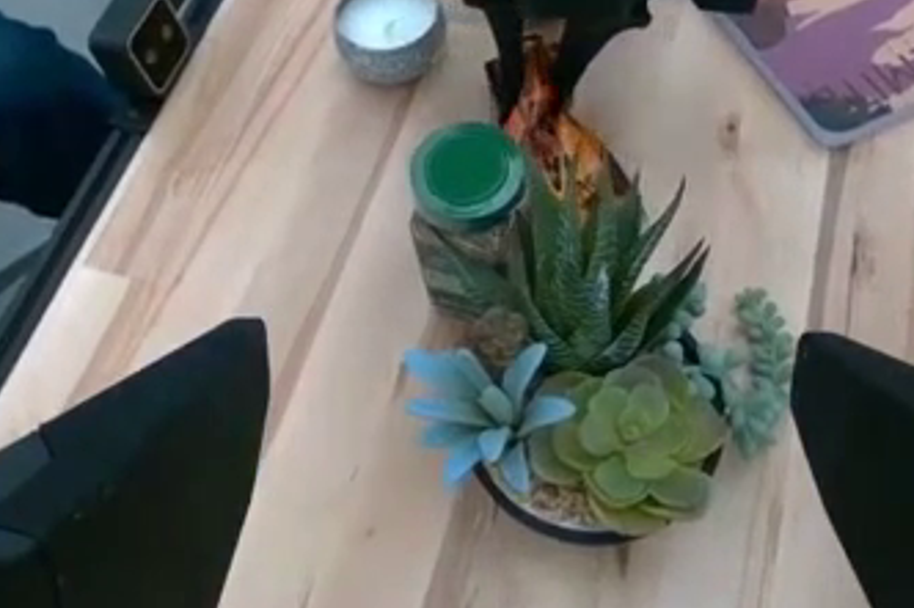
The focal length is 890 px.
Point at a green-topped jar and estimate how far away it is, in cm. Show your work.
Pixel: (469, 169)
Edges: (414, 220), (513, 220)
Apparent span = 513 − 414 = 99 px
Real span ≈ 3.9 cm
Depth = focal length × real span / apparent span = 890 × 3.9 / 99 = 35.1 cm
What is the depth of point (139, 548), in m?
0.072
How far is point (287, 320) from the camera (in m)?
0.435
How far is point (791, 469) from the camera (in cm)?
38.0
